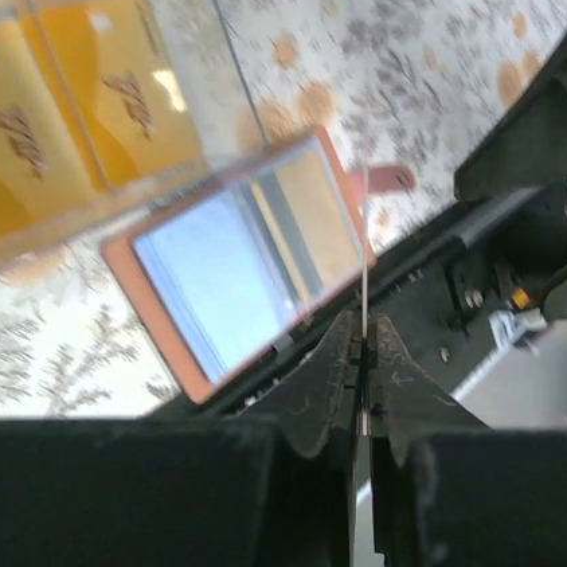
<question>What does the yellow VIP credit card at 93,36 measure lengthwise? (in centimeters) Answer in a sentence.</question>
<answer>Based on the photo, the length of the yellow VIP credit card at 93,36 is estimated at 8.7 centimeters.</answer>
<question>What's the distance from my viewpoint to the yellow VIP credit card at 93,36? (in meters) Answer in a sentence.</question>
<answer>Looking through the camera, the yellow VIP credit card at 93,36 is about 0.278 meters away.</answer>
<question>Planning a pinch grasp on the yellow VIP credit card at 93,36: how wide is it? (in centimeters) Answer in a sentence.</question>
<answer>The yellow VIP credit card at 93,36 has a width of 5.8 centimeters.</answer>
